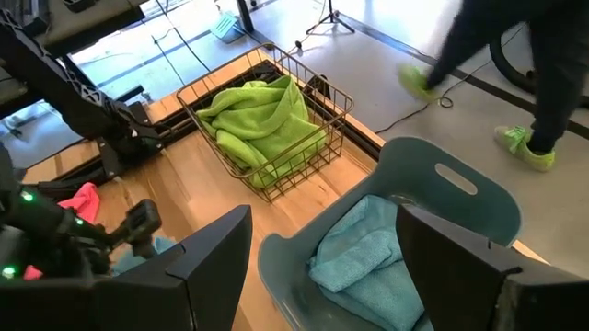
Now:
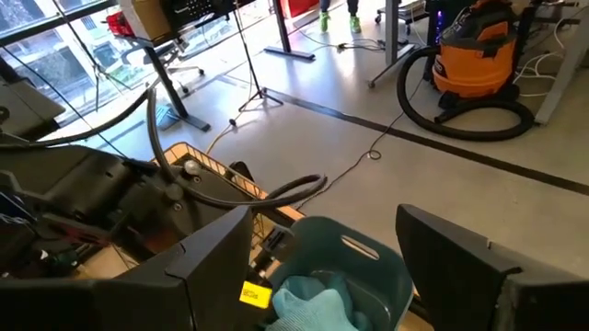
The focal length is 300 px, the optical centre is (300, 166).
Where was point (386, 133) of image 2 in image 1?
[464, 81]
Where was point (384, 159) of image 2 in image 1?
[455, 109]
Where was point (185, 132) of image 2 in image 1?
[249, 49]
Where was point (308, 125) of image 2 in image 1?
[378, 59]
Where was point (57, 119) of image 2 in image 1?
[143, 7]
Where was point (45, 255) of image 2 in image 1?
[135, 134]
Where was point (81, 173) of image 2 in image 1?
moved
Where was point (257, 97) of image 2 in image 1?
[327, 20]
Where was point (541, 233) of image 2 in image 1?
out of view
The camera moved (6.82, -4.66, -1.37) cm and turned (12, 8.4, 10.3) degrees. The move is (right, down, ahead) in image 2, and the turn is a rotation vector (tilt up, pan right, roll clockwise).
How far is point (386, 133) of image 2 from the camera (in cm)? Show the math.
Same point in image 1: (464, 81)
Lens distortion: small
Without the rotation = (464, 81) rotated by (-12, -8.4, -10.3) degrees = (395, 128)
Parallax in x = 395 − 386 = 9 px, too small to triangulate
Estimated depth ≈ 208.5 cm
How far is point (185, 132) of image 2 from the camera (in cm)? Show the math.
Same point in image 1: (249, 49)
Lens distortion: small
Without the rotation = (249, 49) rotated by (-12, -8.4, -10.3) degrees = (192, 128)
Parallax in x = 192 − 185 = 7 px, too small to triangulate
Estimated depth ≈ 257.1 cm
